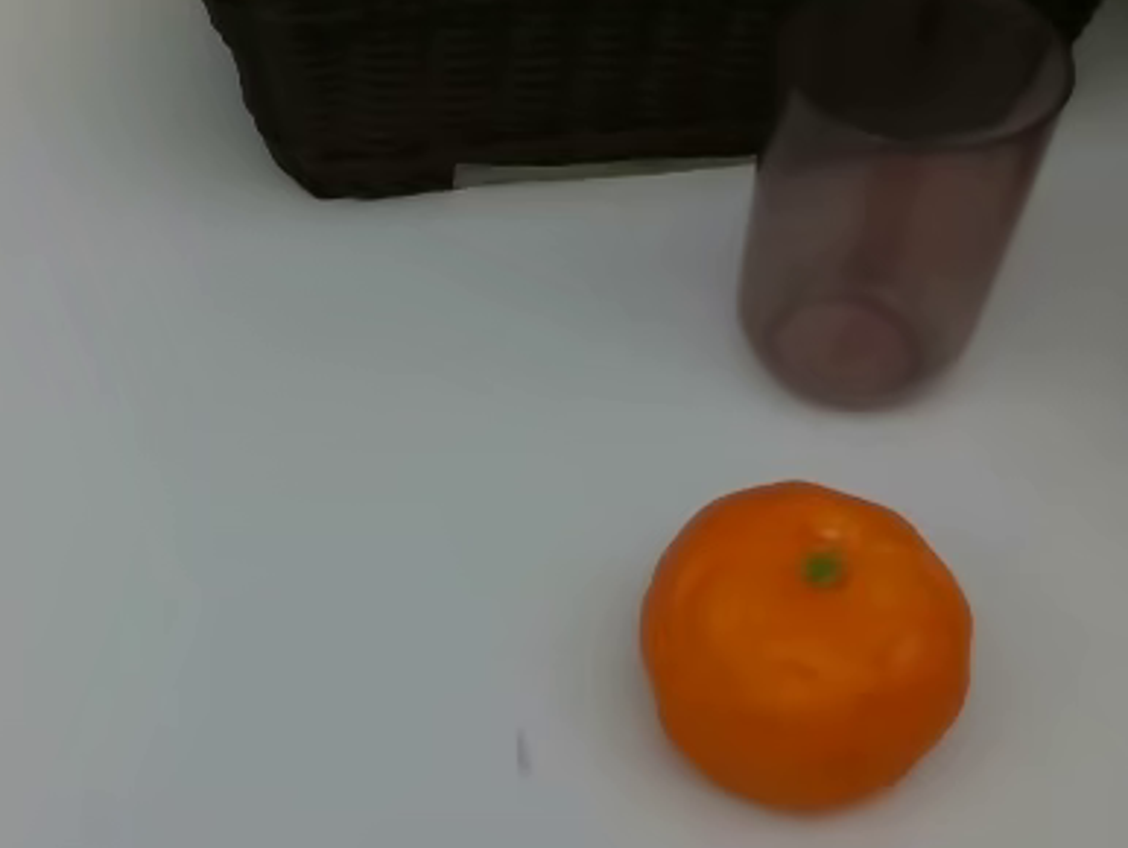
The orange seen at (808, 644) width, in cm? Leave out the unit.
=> 7.4
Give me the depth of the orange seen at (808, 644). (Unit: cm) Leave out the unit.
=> 39.2
